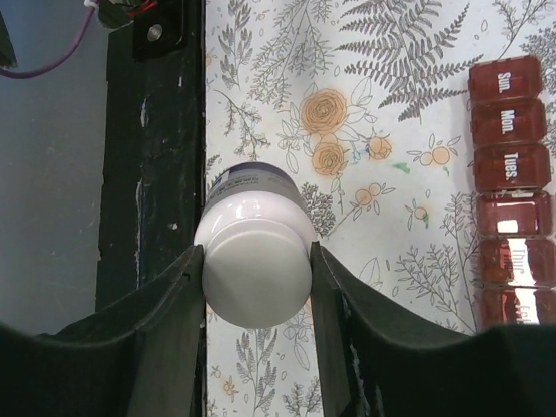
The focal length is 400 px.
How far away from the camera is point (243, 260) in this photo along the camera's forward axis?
13.4 cm

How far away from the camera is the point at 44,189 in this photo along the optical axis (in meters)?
0.451

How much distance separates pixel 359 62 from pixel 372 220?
129 millimetres

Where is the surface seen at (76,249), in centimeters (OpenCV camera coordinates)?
(-21.5, 4.3, 41.0)

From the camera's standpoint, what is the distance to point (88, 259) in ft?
1.315

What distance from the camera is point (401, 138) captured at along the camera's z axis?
29.3cm

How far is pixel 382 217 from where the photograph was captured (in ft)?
0.944

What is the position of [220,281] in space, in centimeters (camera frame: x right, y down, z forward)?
(-2.0, 2.5, 13.6)

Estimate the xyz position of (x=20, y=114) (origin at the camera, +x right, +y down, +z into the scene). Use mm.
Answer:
(-339, -124, 500)

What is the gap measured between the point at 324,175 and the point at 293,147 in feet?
0.124

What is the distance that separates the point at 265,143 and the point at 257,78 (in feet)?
0.212

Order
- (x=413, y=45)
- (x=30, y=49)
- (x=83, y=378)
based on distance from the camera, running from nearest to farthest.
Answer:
(x=83, y=378), (x=413, y=45), (x=30, y=49)

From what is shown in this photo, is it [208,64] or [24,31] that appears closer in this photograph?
[208,64]

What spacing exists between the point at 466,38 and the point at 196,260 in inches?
10.53

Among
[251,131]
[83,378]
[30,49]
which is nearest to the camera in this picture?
[83,378]

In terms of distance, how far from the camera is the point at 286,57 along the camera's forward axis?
13.62 inches

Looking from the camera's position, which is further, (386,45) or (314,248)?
(386,45)

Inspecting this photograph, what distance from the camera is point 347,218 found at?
298 millimetres

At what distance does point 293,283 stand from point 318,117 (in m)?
0.212

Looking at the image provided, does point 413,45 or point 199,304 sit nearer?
point 199,304

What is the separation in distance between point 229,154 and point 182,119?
0.073 m

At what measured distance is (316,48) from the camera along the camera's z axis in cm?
33.6

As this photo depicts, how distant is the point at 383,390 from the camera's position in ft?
0.206
